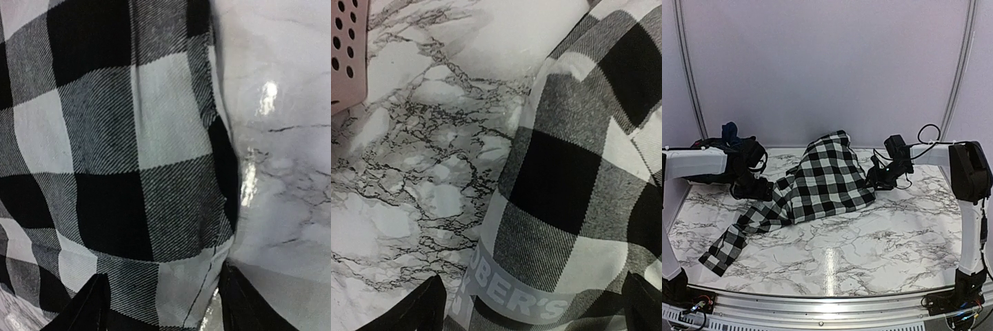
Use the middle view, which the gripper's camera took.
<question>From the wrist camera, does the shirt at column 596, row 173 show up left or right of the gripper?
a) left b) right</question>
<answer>b</answer>
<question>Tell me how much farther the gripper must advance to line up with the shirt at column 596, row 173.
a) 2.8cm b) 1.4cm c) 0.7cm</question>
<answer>a</answer>
